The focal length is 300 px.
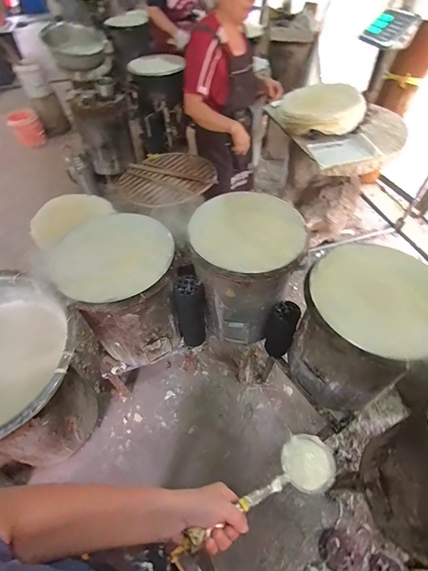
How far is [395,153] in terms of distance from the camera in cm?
155.5

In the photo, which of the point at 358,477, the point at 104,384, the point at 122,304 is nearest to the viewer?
the point at 122,304

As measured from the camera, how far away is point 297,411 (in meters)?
1.422

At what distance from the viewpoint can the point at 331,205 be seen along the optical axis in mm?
1794

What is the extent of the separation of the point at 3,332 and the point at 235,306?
851 mm

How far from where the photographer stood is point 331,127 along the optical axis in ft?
5.035

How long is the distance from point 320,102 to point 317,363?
1678 millimetres

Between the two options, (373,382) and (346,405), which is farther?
(346,405)

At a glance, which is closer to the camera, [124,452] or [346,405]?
[346,405]

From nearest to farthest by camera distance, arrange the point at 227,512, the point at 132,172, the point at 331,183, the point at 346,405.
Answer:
the point at 227,512 < the point at 346,405 < the point at 132,172 < the point at 331,183

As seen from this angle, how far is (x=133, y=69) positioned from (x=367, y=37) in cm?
148.3

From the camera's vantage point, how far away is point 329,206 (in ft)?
5.899

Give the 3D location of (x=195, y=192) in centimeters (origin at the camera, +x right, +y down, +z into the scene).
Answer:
(-7.3, -36.8, 119.9)

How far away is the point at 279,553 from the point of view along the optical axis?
1165mm

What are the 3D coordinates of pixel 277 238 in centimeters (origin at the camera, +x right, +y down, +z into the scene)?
(21.7, -16.0, 103.8)

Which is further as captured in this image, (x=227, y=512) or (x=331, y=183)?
(x=331, y=183)

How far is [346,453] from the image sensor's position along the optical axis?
4.461 feet

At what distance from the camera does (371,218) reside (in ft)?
7.495

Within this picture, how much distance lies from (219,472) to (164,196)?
1.181 m

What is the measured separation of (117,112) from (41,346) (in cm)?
175.1

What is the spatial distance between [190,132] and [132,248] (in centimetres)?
79.6

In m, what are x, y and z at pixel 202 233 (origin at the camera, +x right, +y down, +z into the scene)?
(-0.041, -0.184, 1.069)

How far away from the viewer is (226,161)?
5.199 feet
